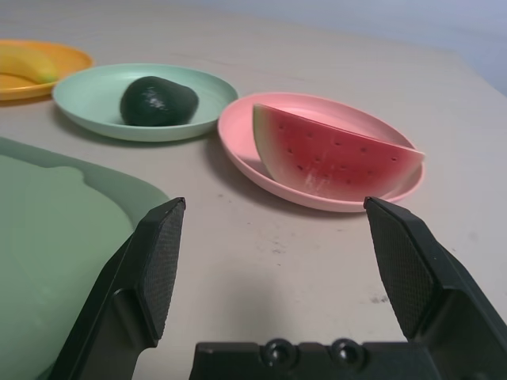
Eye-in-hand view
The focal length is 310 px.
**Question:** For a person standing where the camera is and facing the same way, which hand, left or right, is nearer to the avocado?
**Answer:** left

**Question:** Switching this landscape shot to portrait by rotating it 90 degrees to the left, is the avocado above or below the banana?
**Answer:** above

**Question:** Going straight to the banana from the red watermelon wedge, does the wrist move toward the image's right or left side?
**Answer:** left

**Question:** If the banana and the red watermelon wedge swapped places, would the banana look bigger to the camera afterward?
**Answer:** yes

